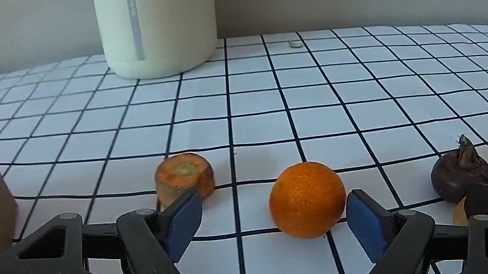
> To pick up the smaller orange at [306, 197], how wide is it across? Tell me briefly.
Around 3.4 centimeters, I'd say.
> Give the depth of the smaller orange at [306, 197] relative to the camera. Tell me briefly.
Somewhere near 15.1 centimeters.
> How far off is the smaller orange at [306, 197] from the dark fruit at [461, 168]? Tell me briefly.
About 9.3 centimeters, straight-line.
